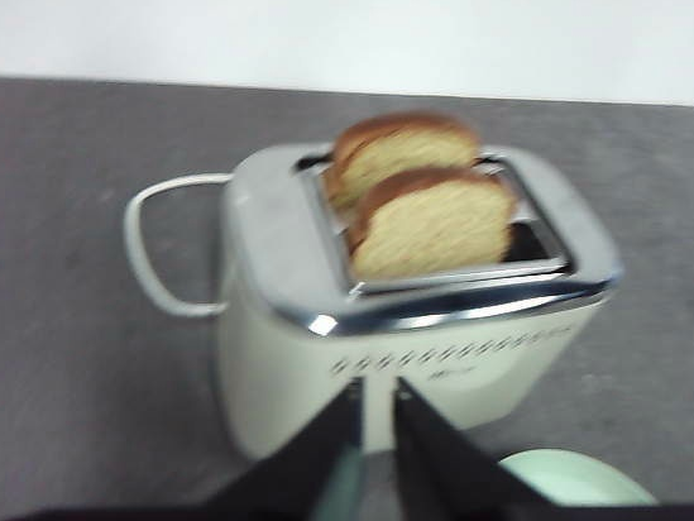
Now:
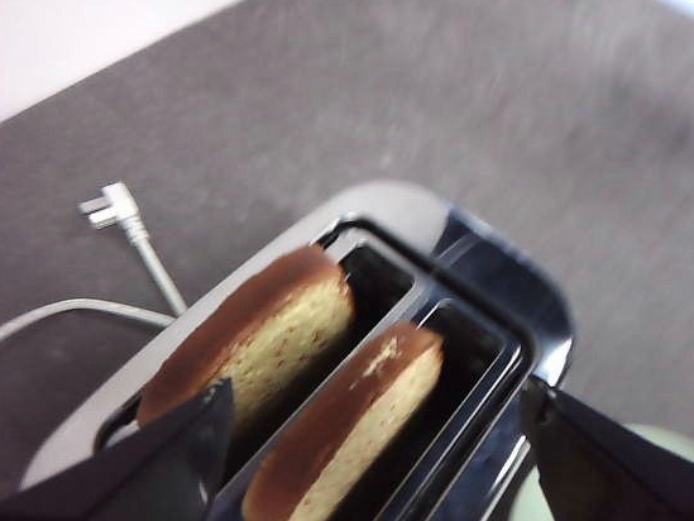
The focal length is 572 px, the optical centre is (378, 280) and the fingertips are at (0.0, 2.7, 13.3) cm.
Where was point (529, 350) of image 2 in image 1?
[570, 267]
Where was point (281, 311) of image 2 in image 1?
[416, 134]
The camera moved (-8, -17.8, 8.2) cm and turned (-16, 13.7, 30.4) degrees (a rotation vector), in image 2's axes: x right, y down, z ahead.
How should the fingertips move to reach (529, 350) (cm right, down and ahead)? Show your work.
Same point in image 1: (570, 267)
Lens distortion: small
With the camera's turn undone = (570, 267) rotated by (16, -13.7, -30.4) degrees = (364, 49)
Shift in y = 49 - 350 = -301 px
Pixels from centre = 49 - 280 = -231 px
Depth = (focal length * move down - pixels from centre * move ahead) / shift = (572 * (-17.8) - (-231) * 8.2) / (-301) = (-10181.6 - (-1894.2)) / (-301) = -8287.4 / (-301) = 27.5 cm
Right of the camera = (x - centre x) * depth / focal length = (529 - 378) * 27.5 / 572 = 7.3 cm
Down from the camera = (y - centre y) * depth / focal length = (350 - 280) * 27.5 / 572 = 3.4 cm
From the fingertips = (right, down, depth) - fingertips = (7.3, 3.4, 27.5) - (0.0, 2.7, 13.3) = (7.3, 0.7, 14.2) cm
If I closed now, would that point be between the fingertips? no
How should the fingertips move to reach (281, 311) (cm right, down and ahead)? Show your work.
Same point in image 1: (416, 134)
Lens distortion: small
With the camera's turn undone = (416, 134) rotated by (16, -13.7, -30.4) degrees = (141, -15)
Shift in y = -15 - 311 = -326 px
Pixels from centre = -15 - 280 = -295 px
Depth = (focal length * move down - pixels from centre * move ahead) / shift = (572 * (-17.8) - (-295) * 8.2) / (-326) = (-10181.6 - (-2419)) / (-326) = -7762.6 / (-326) = 23.8 cm
Right of the camera = (x - centre x) * depth / focal length = (281 - 378) * 23.8 / 572 = -4.0 cm
Down from the camera = (y - centre y) * depth / focal length = (311 - 280) * 23.8 / 572 = 1.3 cm
From the fingertips = (right, down, depth) - fingertips = (-4.0, 1.3, 23.8) - (0.0, 2.7, 13.3) = (-4.0, -1.4, 10.5) cm
If I closed now, would that point be between the fingertips? no
